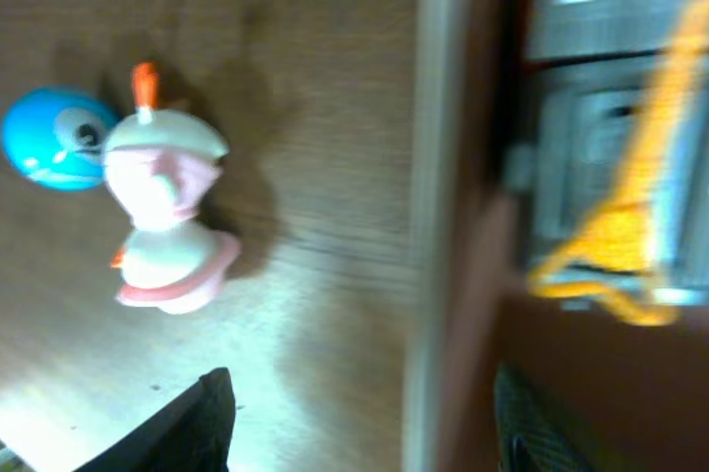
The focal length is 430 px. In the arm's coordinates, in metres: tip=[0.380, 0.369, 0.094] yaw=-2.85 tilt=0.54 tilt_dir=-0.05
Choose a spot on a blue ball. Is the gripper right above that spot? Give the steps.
Blue ball: at (58, 123)
Where the gripper would land: (473, 265)
Gap right in the picture: about -0.221 m
Gap up in the picture: about 0.058 m
Picture right, in the arm's axes = (cos(yaw), sin(yaw)) = (cos(-2.85), sin(-2.85)) = (-0.958, -0.287)
Picture up, in the arm's axes = (-sin(yaw), cos(yaw)) = (0.287, -0.958)
Move = gap right * picture right + gap up * picture up = -0.221 * (-0.958, -0.287) + 0.058 * (0.287, -0.958) = (0.228, 0.008) m
Goal = tip + move = (0.380, 0.369) + (0.228, 0.008) = (0.608, 0.377) m
Length of the move = sqrt(0.228^2 + 0.008^2) = 0.228 m
Lined up (within 0.02 m)? 0.228 >= 0.02, so no
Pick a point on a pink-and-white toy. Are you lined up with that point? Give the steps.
Pink-and-white toy: at (166, 148)
Where the gripper would land: (473, 265)
Gap right in the picture: about -0.142 m
Gap up in the picture: about 0.046 m
Picture right, in the arm's axes = (cos(yaw), sin(yaw)) = (cos(-2.85), sin(-2.85)) = (-0.958, -0.287)
Picture up, in the arm's axes = (-sin(yaw), cos(yaw)) = (0.287, -0.958)
Move = gap right * picture right + gap up * picture up = -0.142 * (-0.958, -0.287) + 0.046 * (0.287, -0.958) = (0.149, -0.003) m
Goal = tip + move = (0.380, 0.369) + (0.149, -0.003) = (0.529, 0.366) m
Length of the move = sqrt(0.149^2 + (-0.003)^2) = 0.149 m
Lined up (within 0.02 m)? 0.149 >= 0.02, so no
